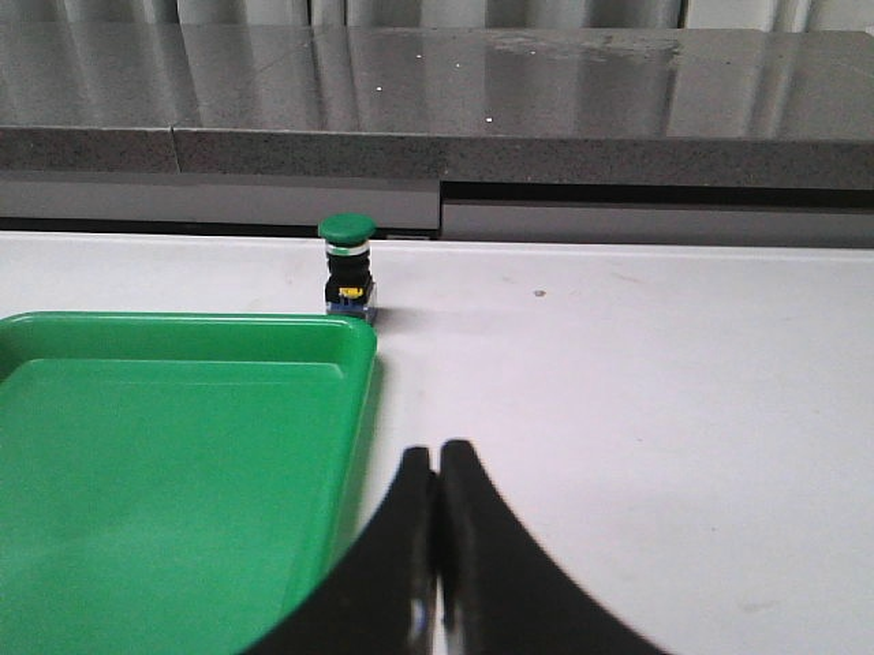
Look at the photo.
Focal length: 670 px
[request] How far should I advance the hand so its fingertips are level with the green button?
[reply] 0.333 metres
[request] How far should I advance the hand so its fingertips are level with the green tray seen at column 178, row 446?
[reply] 0.226 metres
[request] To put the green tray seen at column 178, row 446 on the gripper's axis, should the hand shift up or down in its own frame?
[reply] Down
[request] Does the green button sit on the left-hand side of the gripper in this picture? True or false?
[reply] True
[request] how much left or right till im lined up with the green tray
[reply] Left by 0.143 metres
